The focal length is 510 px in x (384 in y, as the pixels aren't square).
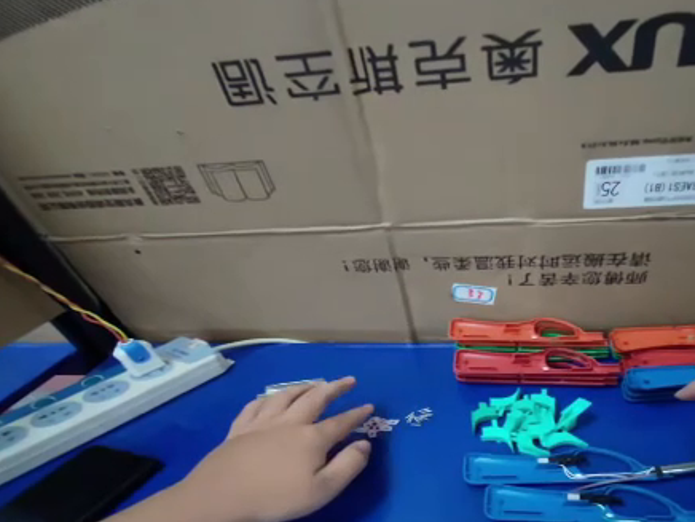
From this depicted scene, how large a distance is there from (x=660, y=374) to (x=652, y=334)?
68mm

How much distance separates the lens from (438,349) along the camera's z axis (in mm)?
543

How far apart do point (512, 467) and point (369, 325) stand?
0.276 meters

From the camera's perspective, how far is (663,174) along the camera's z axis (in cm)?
39.0

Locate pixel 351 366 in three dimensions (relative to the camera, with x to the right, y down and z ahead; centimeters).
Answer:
(0.1, 14.5, 54.2)

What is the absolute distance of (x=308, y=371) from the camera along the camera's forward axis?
54.6cm

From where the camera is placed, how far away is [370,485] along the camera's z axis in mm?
349

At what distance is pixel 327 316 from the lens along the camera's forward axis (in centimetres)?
58.0

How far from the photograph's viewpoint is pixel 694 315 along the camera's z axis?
1.470ft

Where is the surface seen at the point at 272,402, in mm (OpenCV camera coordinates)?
(-58, 135, 374)

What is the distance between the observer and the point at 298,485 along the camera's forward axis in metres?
0.293

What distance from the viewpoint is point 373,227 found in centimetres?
49.5

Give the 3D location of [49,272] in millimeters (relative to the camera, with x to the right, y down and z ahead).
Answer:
(-303, 26, 626)

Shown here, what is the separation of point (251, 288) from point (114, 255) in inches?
5.40

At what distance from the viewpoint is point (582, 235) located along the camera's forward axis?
436mm
